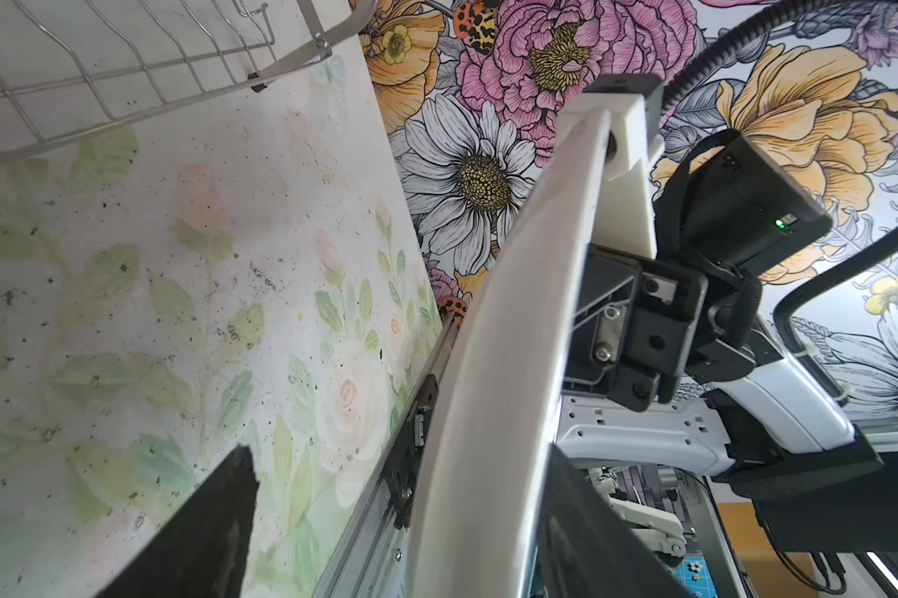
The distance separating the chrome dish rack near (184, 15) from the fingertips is 0.347 m.
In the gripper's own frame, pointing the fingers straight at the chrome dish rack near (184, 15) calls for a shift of 0.165 m left and 0.094 m up.
